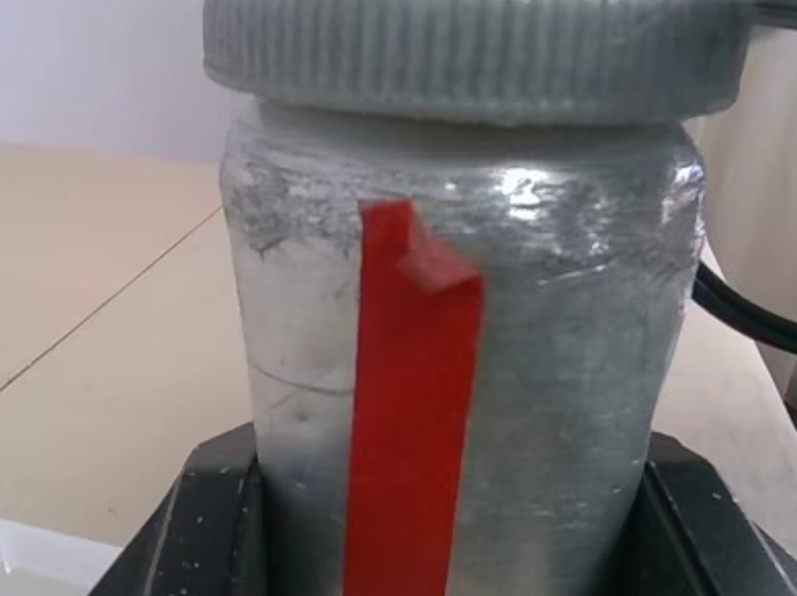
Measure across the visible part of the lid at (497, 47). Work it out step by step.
Physical span ≈ 4.3 cm
Edges: (204, 37), (743, 57)
Span in pixels = √((743 − 204)² + (57 − 37)²) = 539 px
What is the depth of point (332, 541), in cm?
7.6
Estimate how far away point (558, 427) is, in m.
0.07
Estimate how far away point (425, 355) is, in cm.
6.2
